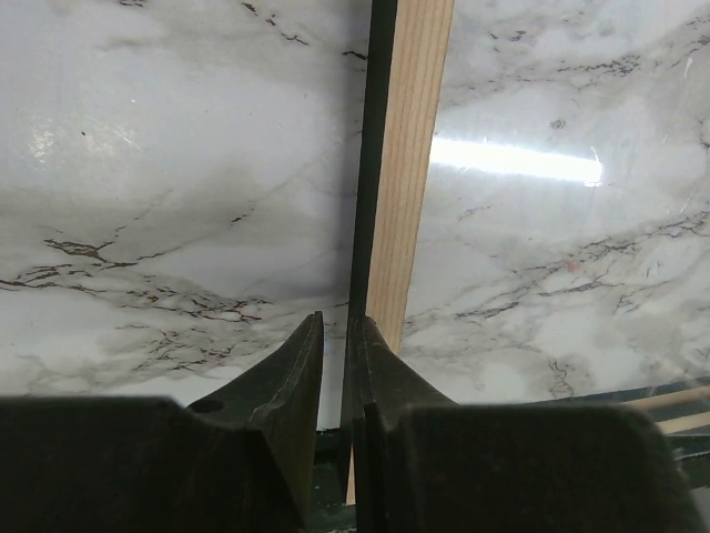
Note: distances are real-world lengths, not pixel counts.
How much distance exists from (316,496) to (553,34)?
0.240 meters

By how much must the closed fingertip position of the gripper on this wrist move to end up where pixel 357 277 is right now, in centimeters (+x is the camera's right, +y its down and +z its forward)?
(0.6, -1.7, 1.0)

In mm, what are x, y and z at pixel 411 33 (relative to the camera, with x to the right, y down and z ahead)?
(14, -64, 115)

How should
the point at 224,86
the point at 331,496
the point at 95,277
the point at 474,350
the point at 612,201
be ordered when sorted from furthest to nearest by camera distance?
the point at 331,496
the point at 474,350
the point at 612,201
the point at 95,277
the point at 224,86

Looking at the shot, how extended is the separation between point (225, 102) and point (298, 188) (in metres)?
0.033

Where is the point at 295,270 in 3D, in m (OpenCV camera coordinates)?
(-0.022, -0.001, 0.156)

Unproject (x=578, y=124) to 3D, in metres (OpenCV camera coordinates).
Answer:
(0.079, -0.052, 0.154)

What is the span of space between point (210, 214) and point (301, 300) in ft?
0.154

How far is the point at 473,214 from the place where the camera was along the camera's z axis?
0.163 m

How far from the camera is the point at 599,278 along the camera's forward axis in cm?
20.0

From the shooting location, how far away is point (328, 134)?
5.23 inches

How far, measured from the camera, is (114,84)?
0.112 m

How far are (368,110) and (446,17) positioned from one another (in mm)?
32

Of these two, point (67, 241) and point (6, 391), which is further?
point (6, 391)

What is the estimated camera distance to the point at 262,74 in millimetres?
119

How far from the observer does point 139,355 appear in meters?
0.159

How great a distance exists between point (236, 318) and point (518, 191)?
0.378ft

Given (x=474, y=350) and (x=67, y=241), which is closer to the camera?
(x=67, y=241)

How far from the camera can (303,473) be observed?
0.292 ft

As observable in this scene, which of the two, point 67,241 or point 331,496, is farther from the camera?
point 331,496

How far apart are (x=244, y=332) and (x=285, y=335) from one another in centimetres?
1.6

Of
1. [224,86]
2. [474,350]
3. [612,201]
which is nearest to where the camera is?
[224,86]

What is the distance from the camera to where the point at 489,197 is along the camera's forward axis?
6.32 inches

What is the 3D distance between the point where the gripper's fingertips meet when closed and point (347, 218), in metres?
0.037

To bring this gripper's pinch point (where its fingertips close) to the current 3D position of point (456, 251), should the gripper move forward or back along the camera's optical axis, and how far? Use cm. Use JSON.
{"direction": "forward", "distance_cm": 2.1}

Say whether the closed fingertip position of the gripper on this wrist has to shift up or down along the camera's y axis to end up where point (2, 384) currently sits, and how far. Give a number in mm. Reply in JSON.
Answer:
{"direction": "down", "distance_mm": 21}

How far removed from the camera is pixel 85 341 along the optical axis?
0.150m
